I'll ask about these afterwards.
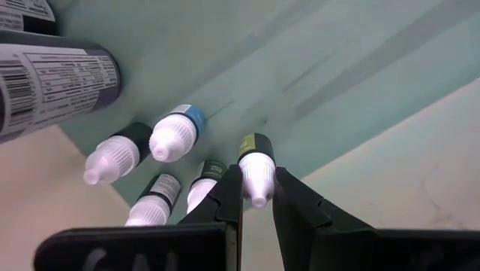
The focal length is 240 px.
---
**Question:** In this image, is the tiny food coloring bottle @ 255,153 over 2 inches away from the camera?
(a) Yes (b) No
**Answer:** a

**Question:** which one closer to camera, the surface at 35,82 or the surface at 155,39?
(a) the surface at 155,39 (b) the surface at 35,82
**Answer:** b

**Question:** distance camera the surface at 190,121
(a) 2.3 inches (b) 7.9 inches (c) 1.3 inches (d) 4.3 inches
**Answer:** d

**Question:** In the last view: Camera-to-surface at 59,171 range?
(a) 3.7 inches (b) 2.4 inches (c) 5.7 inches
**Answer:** c

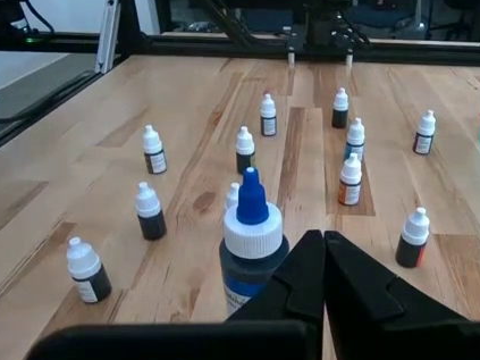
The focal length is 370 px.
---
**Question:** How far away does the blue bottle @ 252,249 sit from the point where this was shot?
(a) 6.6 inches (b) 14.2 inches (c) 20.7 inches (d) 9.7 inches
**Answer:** a

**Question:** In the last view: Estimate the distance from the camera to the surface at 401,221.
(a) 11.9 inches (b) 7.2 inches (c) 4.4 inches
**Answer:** a

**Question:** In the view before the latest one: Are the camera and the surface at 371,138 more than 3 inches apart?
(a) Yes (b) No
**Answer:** a

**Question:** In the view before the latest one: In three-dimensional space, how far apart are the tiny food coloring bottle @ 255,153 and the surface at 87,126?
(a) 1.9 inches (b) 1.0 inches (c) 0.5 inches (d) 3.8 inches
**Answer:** d

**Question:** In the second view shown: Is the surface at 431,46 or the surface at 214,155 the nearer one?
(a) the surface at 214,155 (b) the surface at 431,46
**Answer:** a

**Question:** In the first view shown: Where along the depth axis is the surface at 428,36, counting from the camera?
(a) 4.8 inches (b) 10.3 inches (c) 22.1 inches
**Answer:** a

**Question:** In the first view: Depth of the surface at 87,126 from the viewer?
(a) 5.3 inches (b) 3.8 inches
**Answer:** a

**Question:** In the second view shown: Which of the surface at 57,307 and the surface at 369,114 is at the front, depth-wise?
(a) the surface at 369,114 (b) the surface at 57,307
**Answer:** b

